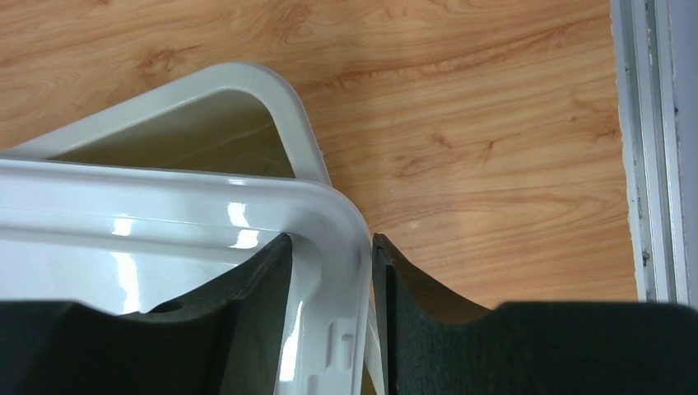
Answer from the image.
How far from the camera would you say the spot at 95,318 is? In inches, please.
Around 1.5 inches.

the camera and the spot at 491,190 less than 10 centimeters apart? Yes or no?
No.

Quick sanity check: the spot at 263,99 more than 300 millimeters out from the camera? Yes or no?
No.

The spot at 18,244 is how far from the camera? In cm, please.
Its depth is about 15.9 centimeters.

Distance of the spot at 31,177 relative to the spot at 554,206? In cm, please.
33.8 centimeters

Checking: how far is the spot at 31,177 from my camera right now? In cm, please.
About 14.8 centimeters from the camera.

